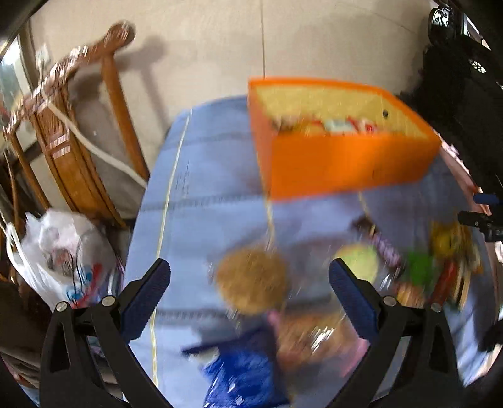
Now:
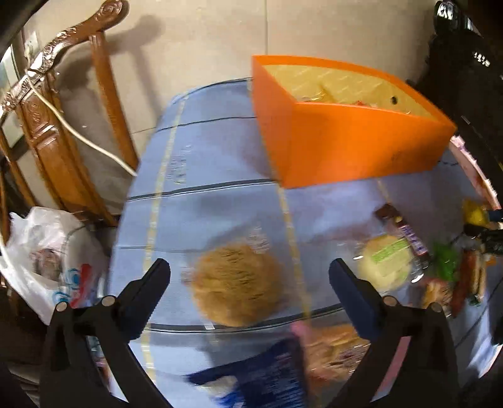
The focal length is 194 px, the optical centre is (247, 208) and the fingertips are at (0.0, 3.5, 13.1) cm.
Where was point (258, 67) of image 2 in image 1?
[252, 90]
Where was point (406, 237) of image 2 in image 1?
[379, 246]
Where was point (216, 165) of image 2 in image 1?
[215, 180]
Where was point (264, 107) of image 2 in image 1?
[256, 129]
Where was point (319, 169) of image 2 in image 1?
[301, 185]
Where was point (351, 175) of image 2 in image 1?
[333, 189]
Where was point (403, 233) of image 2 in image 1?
[376, 242]
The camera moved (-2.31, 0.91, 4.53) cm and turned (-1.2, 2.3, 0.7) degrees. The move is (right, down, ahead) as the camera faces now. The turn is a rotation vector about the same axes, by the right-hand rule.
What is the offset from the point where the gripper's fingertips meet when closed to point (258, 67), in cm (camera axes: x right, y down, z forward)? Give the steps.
Same point in image 1: (252, 90)
Lens distortion: too large to triangulate
Depth ~ 23.5 cm
Right of the camera ~ 1.6 cm
Down from the camera ~ -21.3 cm
From the fingertips = (right, down, depth) - fingertips = (1.6, -21.3, 23.5) - (0.0, 3.5, 13.1) = (1.6, -24.8, 10.4) cm
Between the fingers? no
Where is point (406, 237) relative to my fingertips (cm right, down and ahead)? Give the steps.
Same point in image 1: (379, 246)
Lens distortion: too large to triangulate
Depth ~ 17.4 cm
Right of the camera ~ 19.3 cm
Down from the camera ~ 3.5 cm
From the fingertips = (right, down, depth) - fingertips = (19.3, 3.5, 17.4) - (0.0, 3.5, 13.1) = (19.3, 0.0, 4.3) cm
Between the fingers? no
